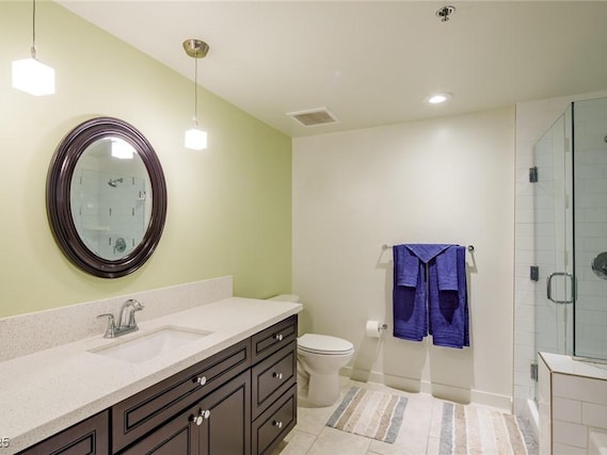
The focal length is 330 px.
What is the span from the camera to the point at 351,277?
10.6 ft

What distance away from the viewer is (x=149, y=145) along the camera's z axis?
72.0 inches

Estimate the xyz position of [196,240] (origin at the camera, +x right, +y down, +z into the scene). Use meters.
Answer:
(-0.72, 0.09, 2.19)

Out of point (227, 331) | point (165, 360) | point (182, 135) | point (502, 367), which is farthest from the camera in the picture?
point (502, 367)

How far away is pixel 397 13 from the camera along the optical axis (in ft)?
5.06

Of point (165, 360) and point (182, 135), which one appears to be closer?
point (165, 360)

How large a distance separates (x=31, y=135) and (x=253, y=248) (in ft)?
5.73

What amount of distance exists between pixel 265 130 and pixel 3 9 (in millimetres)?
1964

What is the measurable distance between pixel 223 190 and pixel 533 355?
2.67m

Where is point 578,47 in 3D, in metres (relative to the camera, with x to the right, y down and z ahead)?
(1.49, -0.98, 1.85)

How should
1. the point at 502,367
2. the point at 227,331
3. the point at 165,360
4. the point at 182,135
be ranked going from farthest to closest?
the point at 502,367 → the point at 182,135 → the point at 227,331 → the point at 165,360

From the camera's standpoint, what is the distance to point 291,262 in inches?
137

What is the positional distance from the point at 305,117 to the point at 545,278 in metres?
2.21

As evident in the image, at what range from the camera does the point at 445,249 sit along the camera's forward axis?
279 centimetres

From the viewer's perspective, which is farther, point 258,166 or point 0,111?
point 258,166

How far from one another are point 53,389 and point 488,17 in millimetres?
2304

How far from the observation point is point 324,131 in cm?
328

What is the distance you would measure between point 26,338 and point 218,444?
92 centimetres

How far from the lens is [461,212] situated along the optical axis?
9.34 ft

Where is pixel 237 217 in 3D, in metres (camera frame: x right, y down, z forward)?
(-0.53, -0.08, 2.61)

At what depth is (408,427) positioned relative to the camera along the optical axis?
2.38m

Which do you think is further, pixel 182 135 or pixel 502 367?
pixel 502 367

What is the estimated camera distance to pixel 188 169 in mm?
2126
